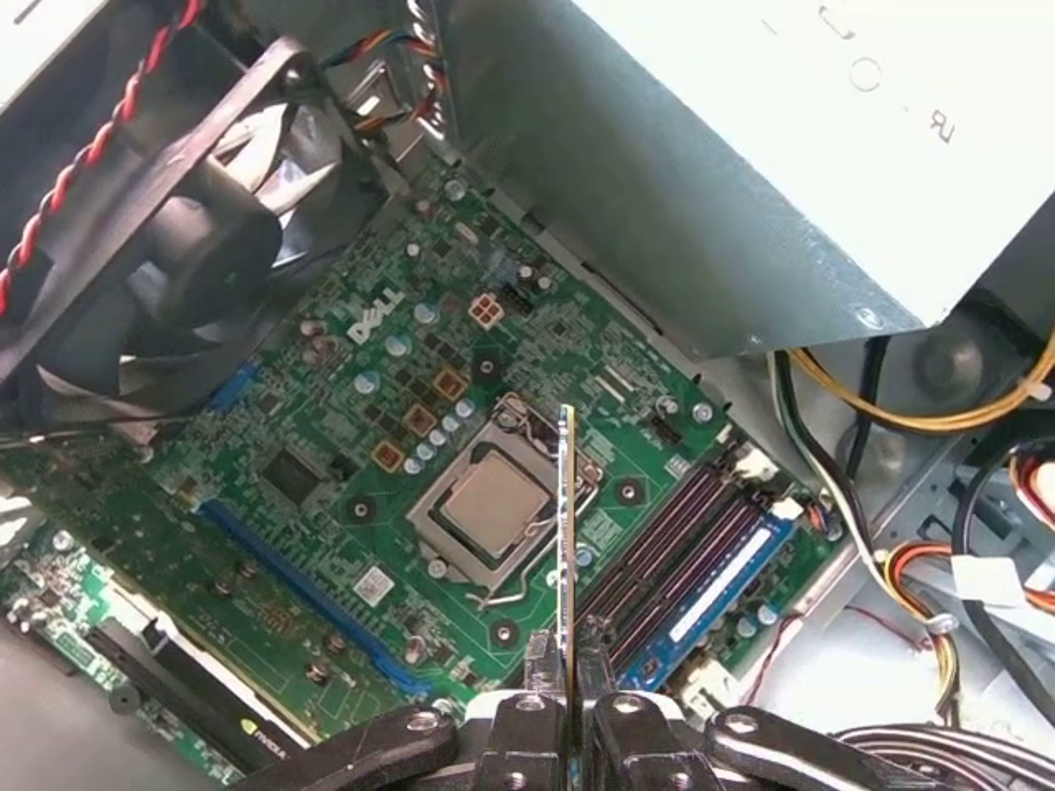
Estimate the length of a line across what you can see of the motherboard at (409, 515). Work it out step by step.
True size ≈ 18.2 cm
Endpoints: (252, 689), (606, 300)
Apparent size = sqrt((606 - 252)^2 + (689 - 300)^2) = 526 px
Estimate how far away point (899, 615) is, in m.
0.28
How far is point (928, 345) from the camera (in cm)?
27.7
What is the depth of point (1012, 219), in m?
0.12
